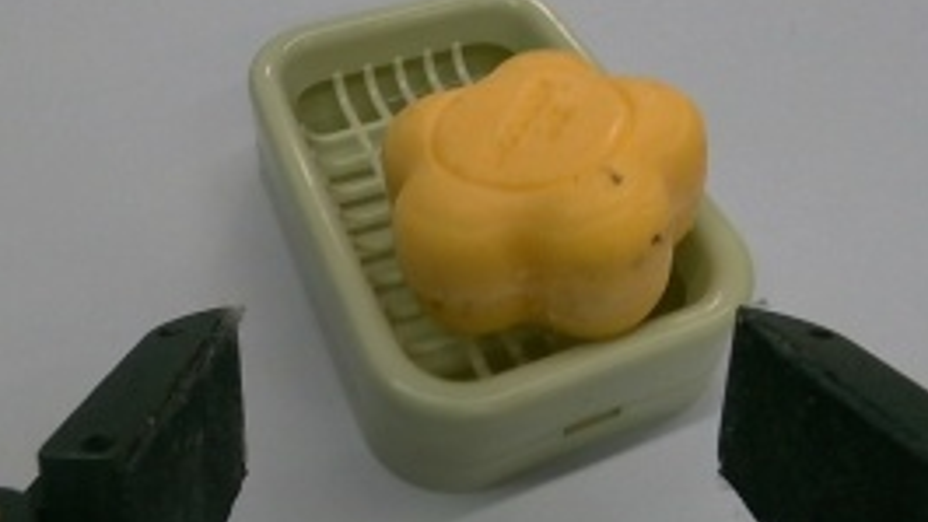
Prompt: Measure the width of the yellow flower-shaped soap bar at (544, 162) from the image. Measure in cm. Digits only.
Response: 5.8

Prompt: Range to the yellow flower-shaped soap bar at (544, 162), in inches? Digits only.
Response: 5.3

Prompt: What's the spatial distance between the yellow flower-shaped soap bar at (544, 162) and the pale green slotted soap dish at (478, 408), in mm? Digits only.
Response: 45

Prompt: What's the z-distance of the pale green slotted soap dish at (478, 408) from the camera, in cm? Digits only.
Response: 13.8

